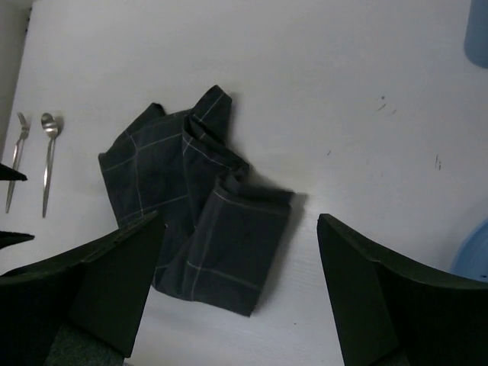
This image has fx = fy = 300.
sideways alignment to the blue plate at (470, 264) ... right 8.6 inches
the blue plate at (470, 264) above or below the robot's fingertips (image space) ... below
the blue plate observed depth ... 11.3 inches
